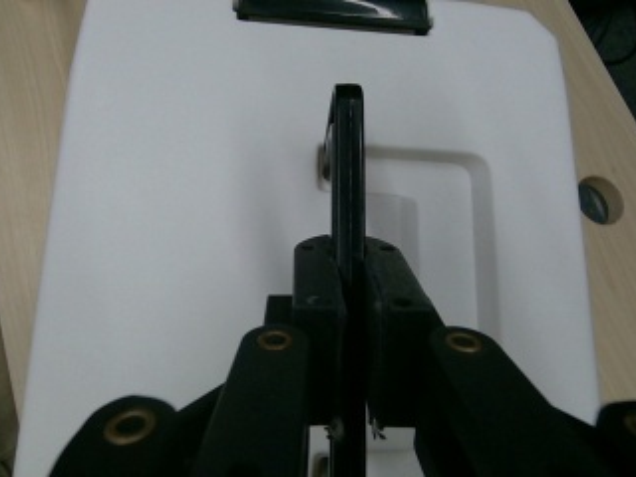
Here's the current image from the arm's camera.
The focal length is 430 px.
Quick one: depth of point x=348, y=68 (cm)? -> That's 14 centimetres.
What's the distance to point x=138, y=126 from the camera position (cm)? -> It's about 13 centimetres away.
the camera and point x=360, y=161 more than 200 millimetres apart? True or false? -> False
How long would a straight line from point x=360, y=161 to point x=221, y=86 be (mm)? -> My estimate is 62 millimetres.
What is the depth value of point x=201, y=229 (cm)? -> It's about 12 centimetres away.
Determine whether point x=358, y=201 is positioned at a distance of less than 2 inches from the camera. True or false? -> False
